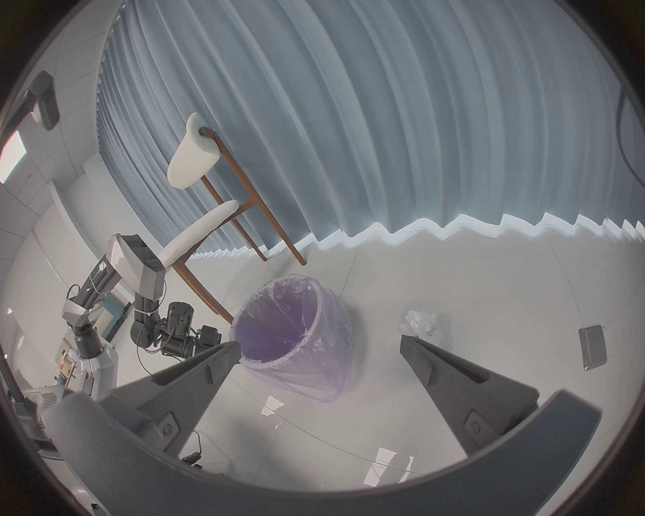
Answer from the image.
Prompt: Find the distance between point column 375, row 363 and the camera.
Response: 40.0 centimetres

Prompt: Determine whether point column 205, row 311 is positioned farther from the camera than point column 166, row 241. Answer yes or no.
Response: No

Prompt: How far does point column 243, row 401 lie from the point of view of this shot?
Response: 43.1 centimetres

Prompt: I want to know how far point column 463, row 335 is from the camera.
Response: 34.4 centimetres

